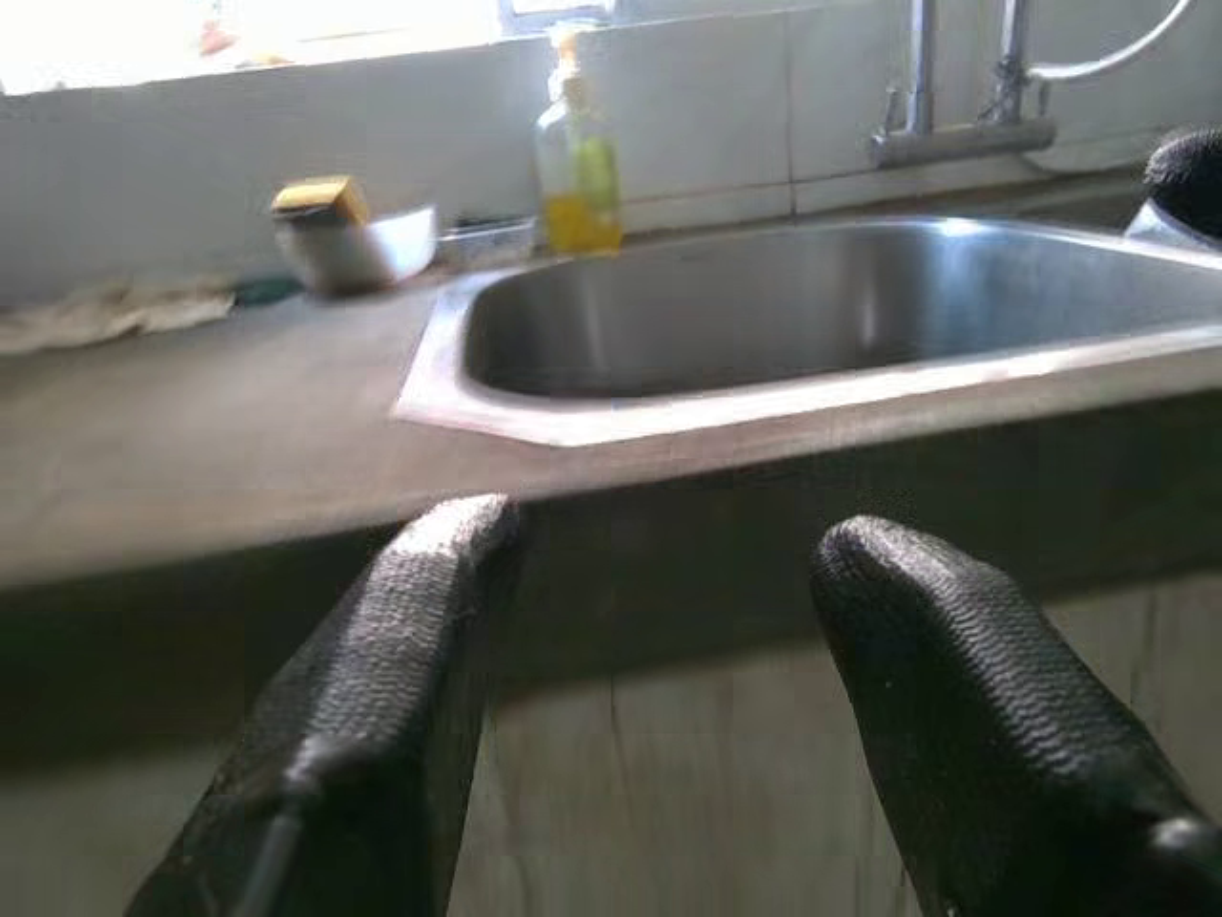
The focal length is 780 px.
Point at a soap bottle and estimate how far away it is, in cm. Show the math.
Position in the image: (575, 151)
Edges: (538, 147), (609, 136)
Apparent size = sqrt((609 - 538)^2 + (147 - 136)^2) = 72 px
Actual size: about 6.5 cm
Depth = focal length * actual size / apparent size = 780 * 6.5 / 72 = 70.4 cm
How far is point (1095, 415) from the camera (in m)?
0.259
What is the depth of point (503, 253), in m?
0.692
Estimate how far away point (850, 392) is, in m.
0.295
